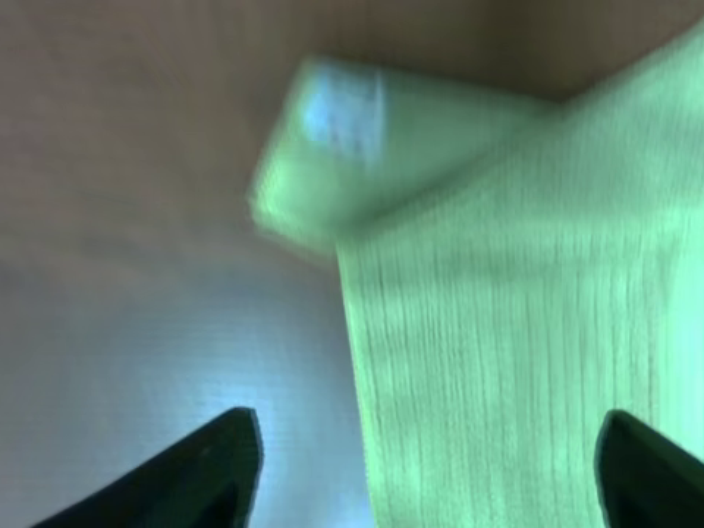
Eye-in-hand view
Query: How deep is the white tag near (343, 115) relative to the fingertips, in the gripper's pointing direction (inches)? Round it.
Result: approximately 5 in
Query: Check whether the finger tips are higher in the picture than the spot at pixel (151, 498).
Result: yep
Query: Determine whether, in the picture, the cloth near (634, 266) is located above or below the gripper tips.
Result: above
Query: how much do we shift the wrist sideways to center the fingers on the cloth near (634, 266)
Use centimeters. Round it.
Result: right 9 cm
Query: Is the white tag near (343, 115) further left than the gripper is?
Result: yep
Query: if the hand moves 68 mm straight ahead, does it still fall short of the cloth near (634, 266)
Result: yep
